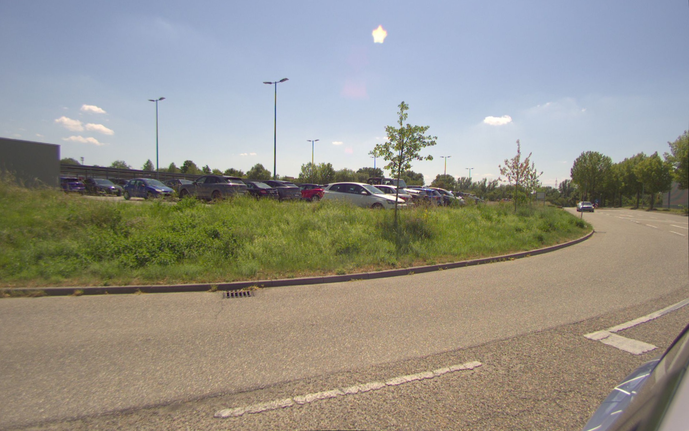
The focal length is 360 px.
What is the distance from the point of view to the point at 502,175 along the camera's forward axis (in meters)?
22.7

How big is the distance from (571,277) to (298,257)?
5.81 metres

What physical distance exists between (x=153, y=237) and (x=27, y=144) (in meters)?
10.9

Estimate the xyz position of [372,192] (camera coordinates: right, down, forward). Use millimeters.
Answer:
(1365, -748, 14795)

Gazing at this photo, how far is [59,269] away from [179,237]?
2127mm

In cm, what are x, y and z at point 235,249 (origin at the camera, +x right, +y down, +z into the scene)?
(-228, 80, 777)

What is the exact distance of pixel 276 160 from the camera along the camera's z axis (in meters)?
31.4

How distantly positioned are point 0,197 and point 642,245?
2015 centimetres

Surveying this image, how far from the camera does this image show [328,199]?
43.2ft

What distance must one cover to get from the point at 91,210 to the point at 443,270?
808 cm

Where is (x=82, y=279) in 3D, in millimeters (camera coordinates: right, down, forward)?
(-4248, 1088, 5880)

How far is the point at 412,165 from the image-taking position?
1141 centimetres

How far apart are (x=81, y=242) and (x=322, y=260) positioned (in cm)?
480

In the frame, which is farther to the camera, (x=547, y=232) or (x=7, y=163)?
(x=7, y=163)

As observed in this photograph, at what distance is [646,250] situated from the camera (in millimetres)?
11598

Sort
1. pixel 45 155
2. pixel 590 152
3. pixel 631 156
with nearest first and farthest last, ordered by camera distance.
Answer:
pixel 45 155 < pixel 631 156 < pixel 590 152

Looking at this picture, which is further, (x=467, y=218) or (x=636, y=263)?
(x=467, y=218)

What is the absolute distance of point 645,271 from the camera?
8199 mm

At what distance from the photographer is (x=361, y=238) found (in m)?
9.53

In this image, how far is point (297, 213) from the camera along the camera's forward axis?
35.9 feet

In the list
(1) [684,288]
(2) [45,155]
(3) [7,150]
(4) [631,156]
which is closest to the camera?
(1) [684,288]

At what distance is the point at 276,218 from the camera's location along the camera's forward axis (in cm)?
992

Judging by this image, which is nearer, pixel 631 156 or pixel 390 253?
pixel 390 253
